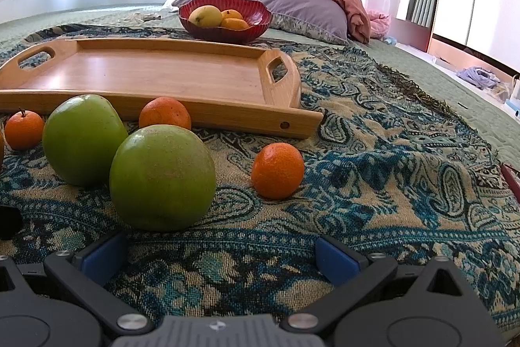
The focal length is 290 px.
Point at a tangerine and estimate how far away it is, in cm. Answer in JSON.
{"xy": [277, 171], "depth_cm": 16.7}
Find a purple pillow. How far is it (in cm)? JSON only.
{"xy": [281, 1], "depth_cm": 87.2}
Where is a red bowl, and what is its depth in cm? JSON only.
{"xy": [250, 31], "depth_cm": 57.1}
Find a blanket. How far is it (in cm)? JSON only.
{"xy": [399, 172], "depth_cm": 19.2}
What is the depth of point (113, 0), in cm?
159.0
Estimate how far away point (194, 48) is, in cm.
43.6
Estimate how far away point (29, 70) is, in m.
0.33
